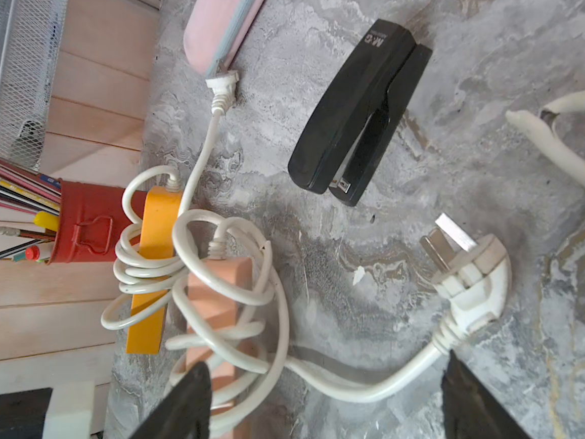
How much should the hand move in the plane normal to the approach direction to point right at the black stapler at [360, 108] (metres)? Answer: 0.015 m to the right, 0.041 m up
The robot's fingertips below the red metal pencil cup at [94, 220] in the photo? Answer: yes
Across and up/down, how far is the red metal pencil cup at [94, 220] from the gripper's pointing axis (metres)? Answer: 0.272 m to the left, 0.117 m down
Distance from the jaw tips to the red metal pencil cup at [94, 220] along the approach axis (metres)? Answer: 0.268 m
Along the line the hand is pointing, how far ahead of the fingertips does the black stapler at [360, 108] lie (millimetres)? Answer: 123 mm
